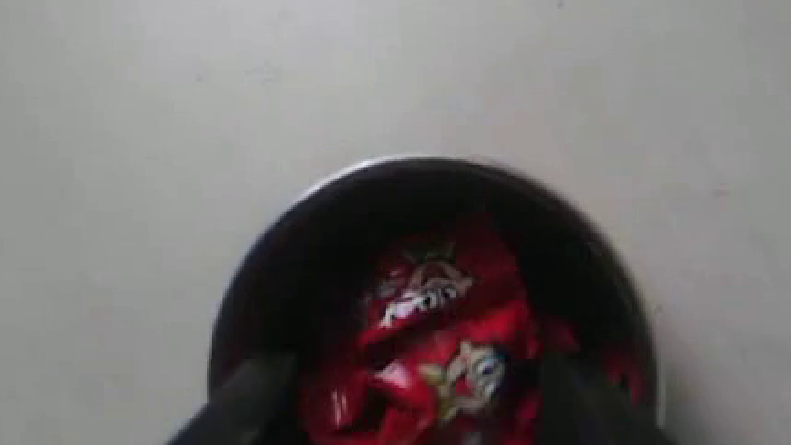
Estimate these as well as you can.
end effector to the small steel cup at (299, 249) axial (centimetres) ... 3
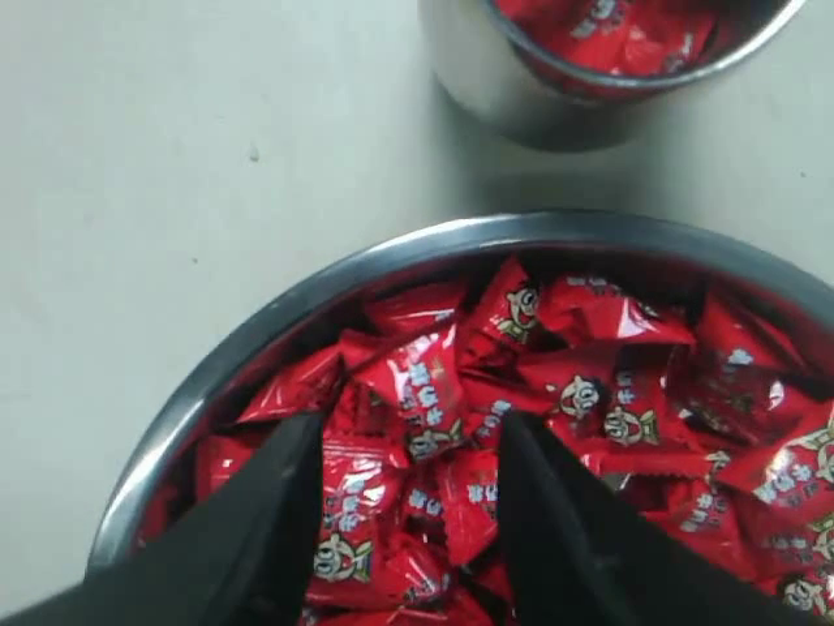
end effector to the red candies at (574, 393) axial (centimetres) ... 4
